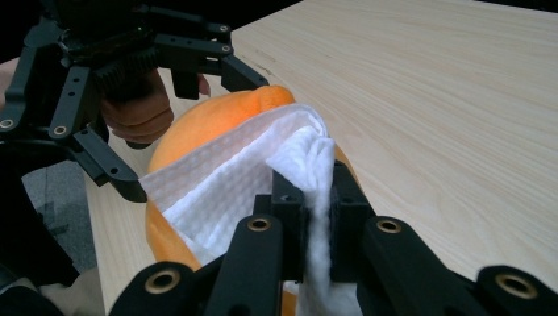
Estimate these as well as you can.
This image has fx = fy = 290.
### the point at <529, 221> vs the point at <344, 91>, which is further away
The point at <344, 91>.

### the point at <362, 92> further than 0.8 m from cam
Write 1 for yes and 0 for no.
0

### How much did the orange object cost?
I can't tell its price from the photo.

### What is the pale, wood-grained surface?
a table top

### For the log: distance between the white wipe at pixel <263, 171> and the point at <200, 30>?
Approx. 0.134 m.

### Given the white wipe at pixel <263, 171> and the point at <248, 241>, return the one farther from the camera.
The white wipe at pixel <263, 171>.

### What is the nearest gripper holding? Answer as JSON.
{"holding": "white textured cloth or wipe"}

